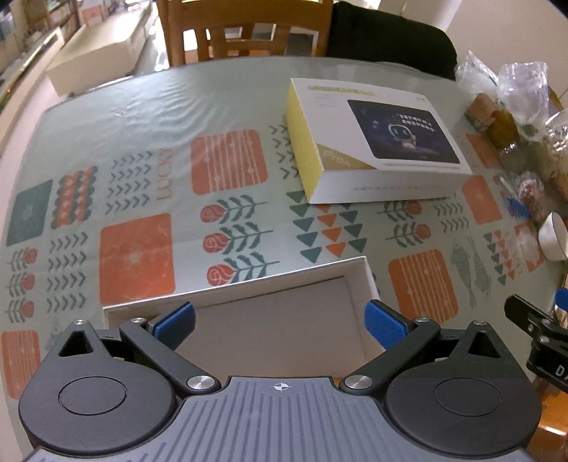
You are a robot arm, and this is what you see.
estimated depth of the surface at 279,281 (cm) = 25.7
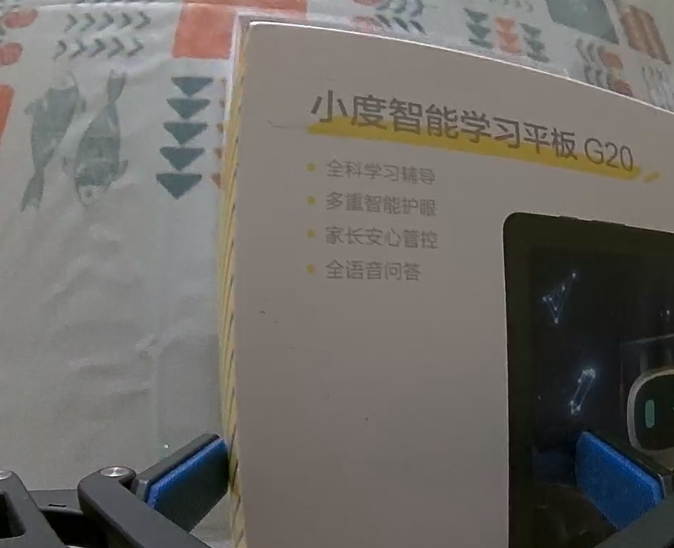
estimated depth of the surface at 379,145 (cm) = 13.2
